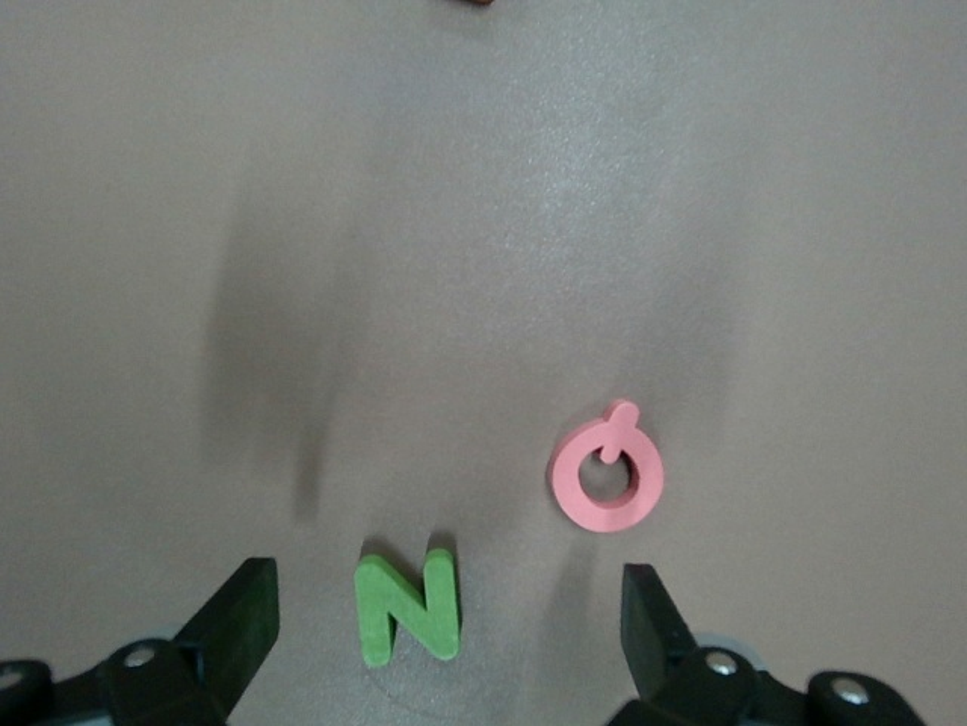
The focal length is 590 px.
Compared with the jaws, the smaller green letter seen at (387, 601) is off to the left.
